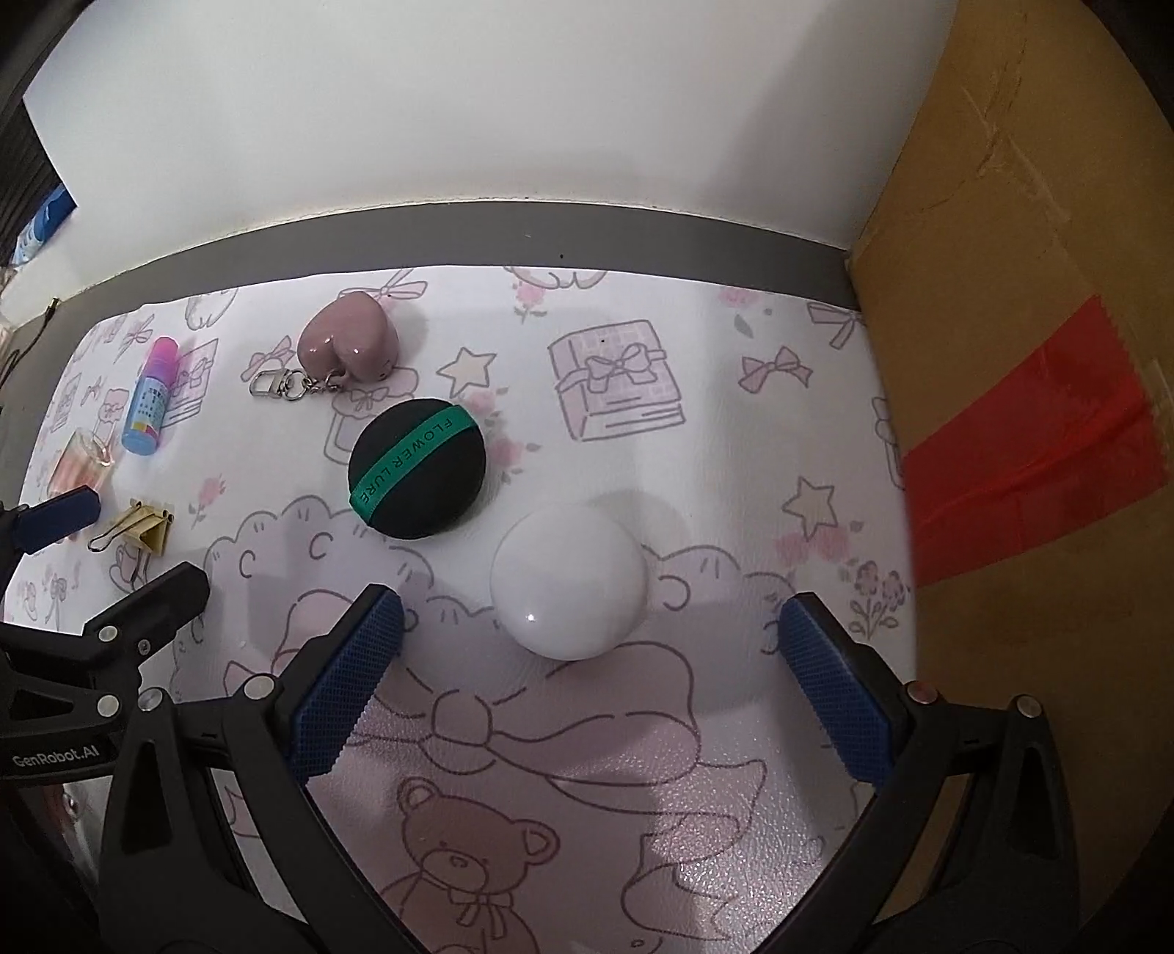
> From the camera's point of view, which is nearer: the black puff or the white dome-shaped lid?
The white dome-shaped lid
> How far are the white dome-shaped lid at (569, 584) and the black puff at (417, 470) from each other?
About 2.2 inches
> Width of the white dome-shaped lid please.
About 1.4 inches
